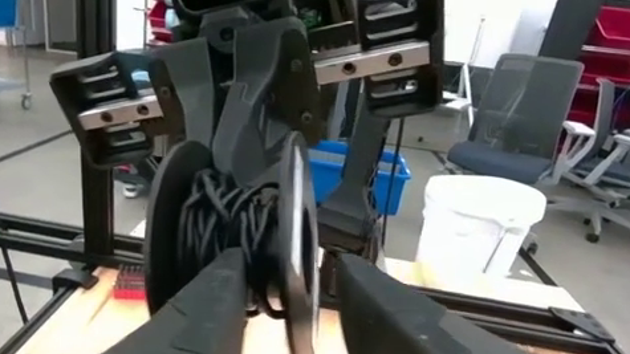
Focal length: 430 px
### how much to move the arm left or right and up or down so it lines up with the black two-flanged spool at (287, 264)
0.2 cm to the left, then 0.3 cm up.

